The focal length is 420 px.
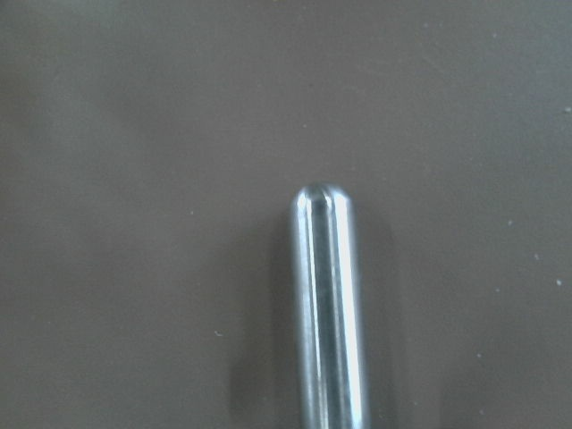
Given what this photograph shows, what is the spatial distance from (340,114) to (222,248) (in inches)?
2.75

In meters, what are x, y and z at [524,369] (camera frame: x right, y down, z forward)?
(0.085, 0.055, 0.148)

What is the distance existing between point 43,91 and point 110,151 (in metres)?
0.04

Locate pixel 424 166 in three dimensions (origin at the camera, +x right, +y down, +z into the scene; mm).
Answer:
(52, -19, 157)

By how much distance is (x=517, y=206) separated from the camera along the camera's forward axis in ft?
0.50

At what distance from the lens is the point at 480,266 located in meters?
0.15

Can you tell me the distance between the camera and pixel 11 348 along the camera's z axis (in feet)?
0.56

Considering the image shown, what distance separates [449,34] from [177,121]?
11.2cm

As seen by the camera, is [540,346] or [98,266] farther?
[98,266]

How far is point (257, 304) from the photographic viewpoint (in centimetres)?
16.1

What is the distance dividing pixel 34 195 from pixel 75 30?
0.238 feet

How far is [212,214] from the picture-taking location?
165 mm

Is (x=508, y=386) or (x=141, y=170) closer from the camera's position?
(x=508, y=386)

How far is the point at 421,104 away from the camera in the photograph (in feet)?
0.52

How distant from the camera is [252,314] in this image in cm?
16.1

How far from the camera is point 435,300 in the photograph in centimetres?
15.3

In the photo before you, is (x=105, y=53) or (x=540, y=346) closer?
(x=540, y=346)

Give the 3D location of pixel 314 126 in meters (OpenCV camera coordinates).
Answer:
(0.011, -0.035, 0.163)

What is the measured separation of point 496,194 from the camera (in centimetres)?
15.3

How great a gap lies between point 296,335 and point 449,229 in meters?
0.07

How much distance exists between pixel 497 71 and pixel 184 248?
13.8 cm
